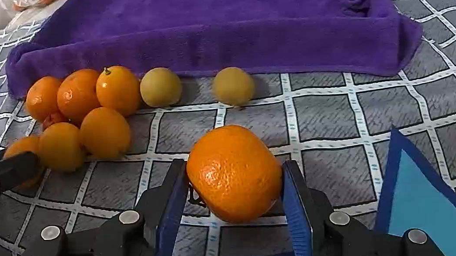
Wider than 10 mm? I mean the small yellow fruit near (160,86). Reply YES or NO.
YES

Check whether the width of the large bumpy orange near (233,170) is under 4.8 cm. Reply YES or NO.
YES

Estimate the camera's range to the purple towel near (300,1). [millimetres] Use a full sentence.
From the lens, the purple towel near (300,1) is about 230 mm away.

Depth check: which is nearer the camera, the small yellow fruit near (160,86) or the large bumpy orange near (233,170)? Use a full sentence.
Of the small yellow fruit near (160,86) and the large bumpy orange near (233,170), the camera is closer to the large bumpy orange.

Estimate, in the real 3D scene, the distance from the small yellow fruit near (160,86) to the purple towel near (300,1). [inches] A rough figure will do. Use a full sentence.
The real-world distance between the small yellow fruit near (160,86) and the purple towel near (300,1) is approximately 6 in.

